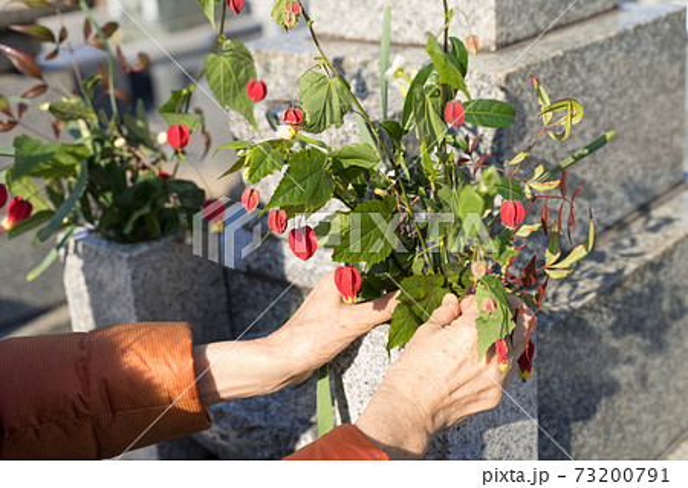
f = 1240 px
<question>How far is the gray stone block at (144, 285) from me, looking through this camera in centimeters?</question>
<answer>139 centimeters, roughly.</answer>
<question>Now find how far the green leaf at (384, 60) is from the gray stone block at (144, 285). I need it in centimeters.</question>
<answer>My estimate is 44 centimeters.</answer>
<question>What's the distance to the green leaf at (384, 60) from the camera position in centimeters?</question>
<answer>110 centimeters, roughly.</answer>
